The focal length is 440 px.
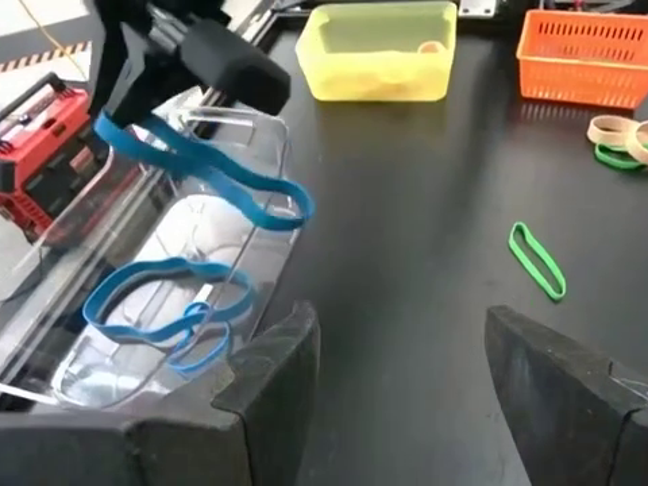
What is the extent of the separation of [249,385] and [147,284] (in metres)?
0.380

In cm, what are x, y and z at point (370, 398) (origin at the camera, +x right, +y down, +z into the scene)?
(3.5, 11.4, 31.7)

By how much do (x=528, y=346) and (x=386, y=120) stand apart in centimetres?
47.1

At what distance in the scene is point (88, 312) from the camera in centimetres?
39.5

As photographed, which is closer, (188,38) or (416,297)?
(188,38)

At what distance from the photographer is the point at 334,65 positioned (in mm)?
517

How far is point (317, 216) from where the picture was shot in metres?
0.438

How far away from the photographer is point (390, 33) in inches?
22.98

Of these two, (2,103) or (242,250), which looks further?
(2,103)

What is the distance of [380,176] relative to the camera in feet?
1.511

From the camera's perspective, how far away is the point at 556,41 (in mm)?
524

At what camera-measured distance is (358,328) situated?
354 millimetres

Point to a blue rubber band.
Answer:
[205, 168]

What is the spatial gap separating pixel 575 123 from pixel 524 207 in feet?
0.479

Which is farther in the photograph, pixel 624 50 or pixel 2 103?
pixel 2 103

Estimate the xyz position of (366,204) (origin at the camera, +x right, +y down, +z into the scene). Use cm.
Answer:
(4.4, -3.9, 43.8)

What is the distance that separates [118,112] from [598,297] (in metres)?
0.376

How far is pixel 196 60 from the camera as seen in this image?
23.9 cm
